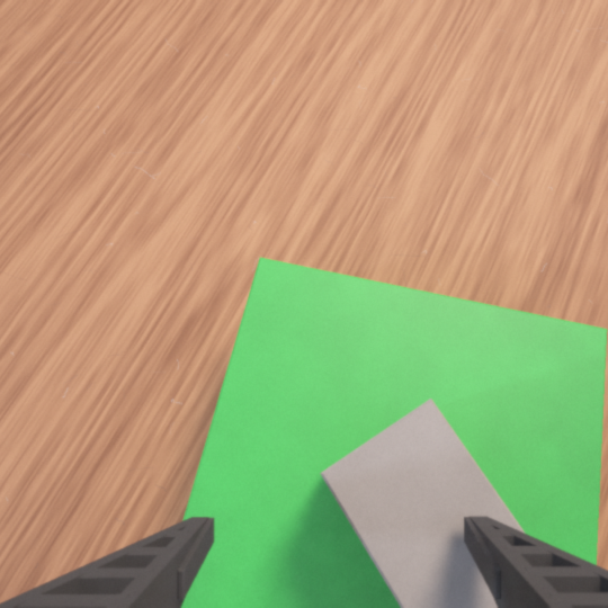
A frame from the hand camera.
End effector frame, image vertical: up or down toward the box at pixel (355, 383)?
Up.

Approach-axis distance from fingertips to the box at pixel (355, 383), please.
5.5 centimeters.

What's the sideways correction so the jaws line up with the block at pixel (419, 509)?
2.1 centimeters to the right.

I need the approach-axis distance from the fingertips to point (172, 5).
18.3 centimeters.

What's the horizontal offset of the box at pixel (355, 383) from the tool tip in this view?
0.6 centimeters to the right.

